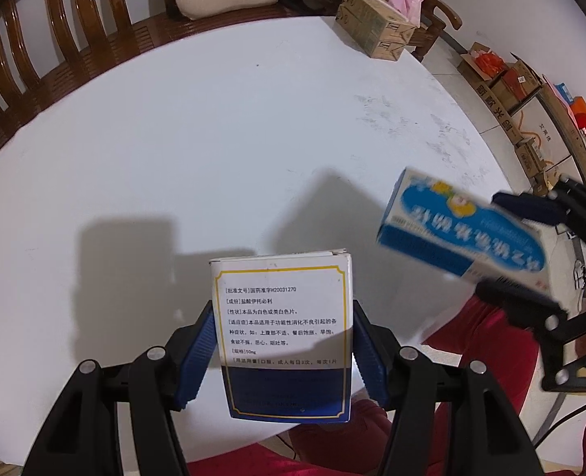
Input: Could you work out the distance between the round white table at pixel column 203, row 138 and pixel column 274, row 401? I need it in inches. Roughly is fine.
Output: Approximately 9 in.
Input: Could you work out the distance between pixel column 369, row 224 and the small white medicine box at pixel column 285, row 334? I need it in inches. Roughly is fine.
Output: Approximately 6 in.
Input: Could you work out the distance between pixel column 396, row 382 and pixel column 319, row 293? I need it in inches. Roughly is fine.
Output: Approximately 2 in.
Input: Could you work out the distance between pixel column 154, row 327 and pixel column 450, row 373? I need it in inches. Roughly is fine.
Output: Approximately 8 in.
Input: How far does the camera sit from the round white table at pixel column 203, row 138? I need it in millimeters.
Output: Depth: 213 mm.
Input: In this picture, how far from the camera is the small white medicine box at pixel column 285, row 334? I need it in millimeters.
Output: Estimated at 99 mm.
